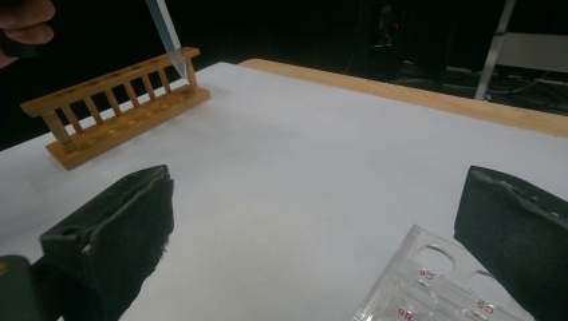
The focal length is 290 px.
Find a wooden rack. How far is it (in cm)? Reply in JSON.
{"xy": [78, 146], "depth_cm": 38.9}
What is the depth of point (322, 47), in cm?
155.6
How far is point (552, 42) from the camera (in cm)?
124.1
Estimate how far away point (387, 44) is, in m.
1.796
